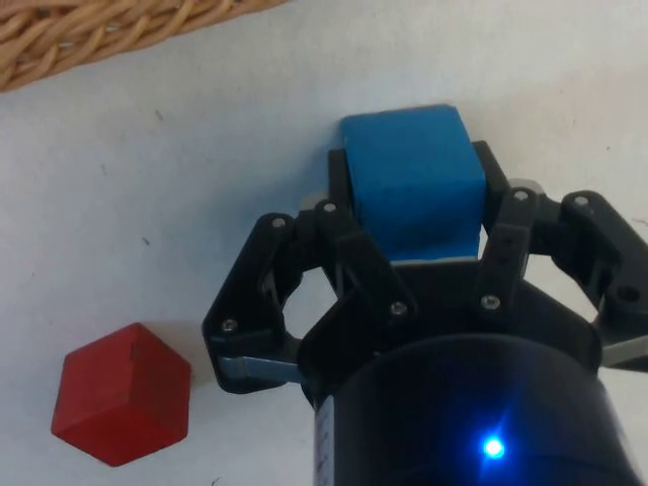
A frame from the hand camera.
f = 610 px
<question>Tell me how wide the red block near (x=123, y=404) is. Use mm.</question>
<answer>79 mm</answer>
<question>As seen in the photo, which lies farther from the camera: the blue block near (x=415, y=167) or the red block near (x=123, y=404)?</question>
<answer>the red block</answer>
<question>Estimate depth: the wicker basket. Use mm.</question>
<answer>158 mm</answer>
